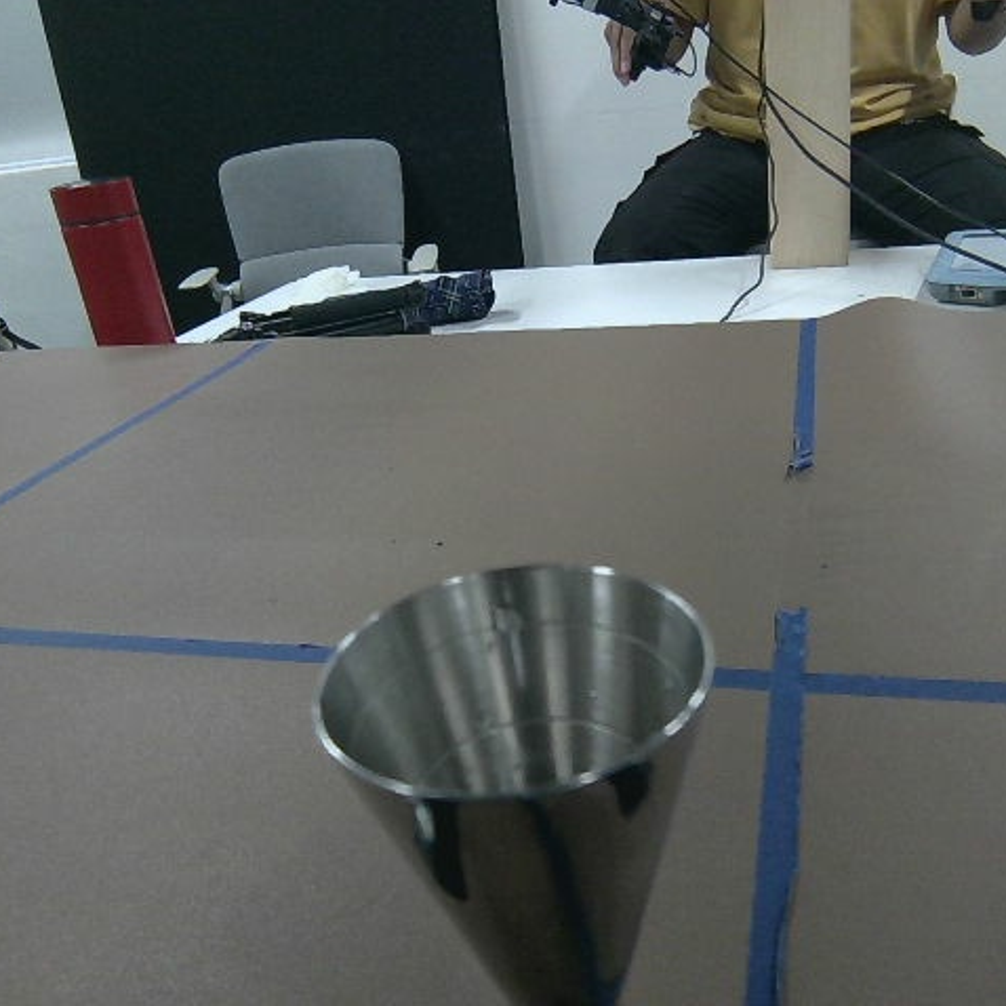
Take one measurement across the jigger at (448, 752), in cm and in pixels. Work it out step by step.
Physical size ≈ 4.5 cm
Opposite edges: (315, 714), (667, 816)
Apparent size = √((667 - 315)² + (816 - 714)²) = 366 px
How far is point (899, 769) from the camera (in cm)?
26.1
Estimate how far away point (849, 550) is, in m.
0.367
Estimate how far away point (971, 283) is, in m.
0.970
